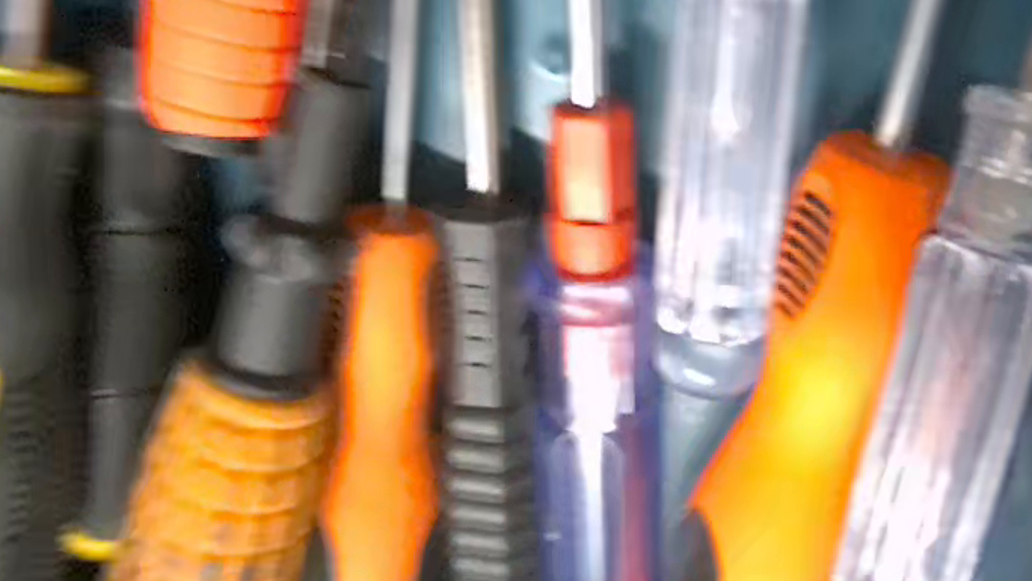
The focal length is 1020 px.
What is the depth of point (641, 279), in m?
0.152
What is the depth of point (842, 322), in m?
0.135
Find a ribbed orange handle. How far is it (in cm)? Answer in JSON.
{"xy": [224, 14], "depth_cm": 13.1}
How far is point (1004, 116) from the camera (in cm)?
12.9
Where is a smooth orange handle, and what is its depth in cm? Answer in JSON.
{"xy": [857, 221], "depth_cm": 13.3}
